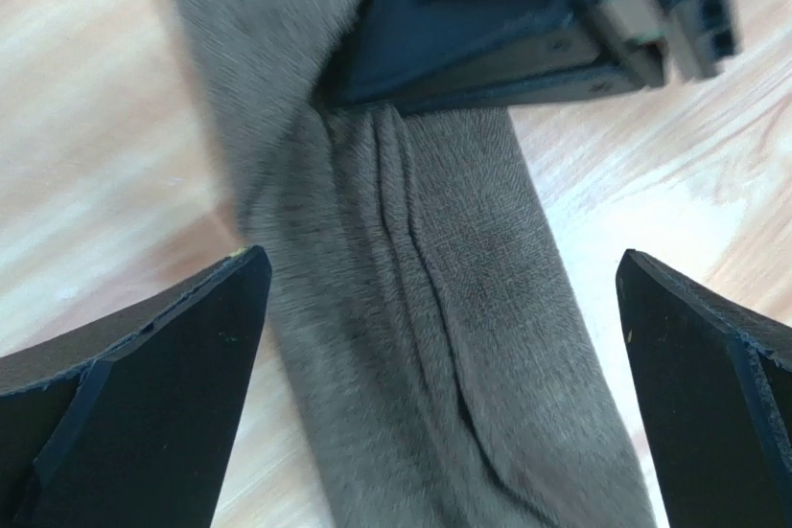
Input: Quick one: lateral offset from the jaws to the cloth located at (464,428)?
Output: Something like 0.007 m to the right.
Input: Can you tell how far the cloth is from the camera?
Output: I'd estimate 0.197 m.
